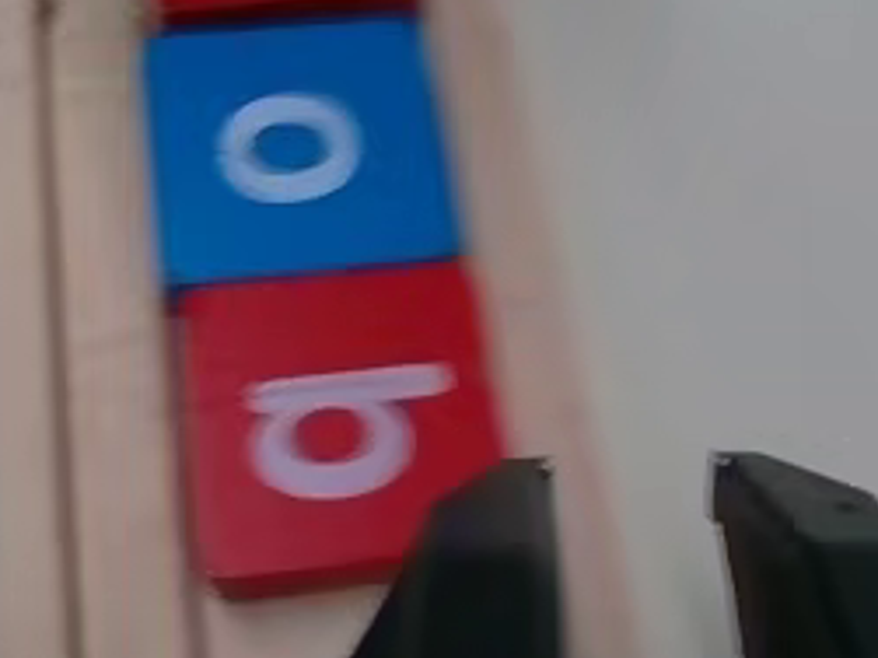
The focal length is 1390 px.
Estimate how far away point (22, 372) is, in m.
0.126
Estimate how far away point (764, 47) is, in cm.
15.4
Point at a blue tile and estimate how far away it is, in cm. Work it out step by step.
Location: (292, 131)
Opposite edges: (153, 164), (438, 130)
Apparent span = sqrt((438 - 153)**2 + (164 - 130)**2) = 287 px
Real span ~ 2.7 cm
Distance from the camera = focal length * real span / apparent span = 1390 * 2.7 / 287 = 13.1 cm
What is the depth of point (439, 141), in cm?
13.4
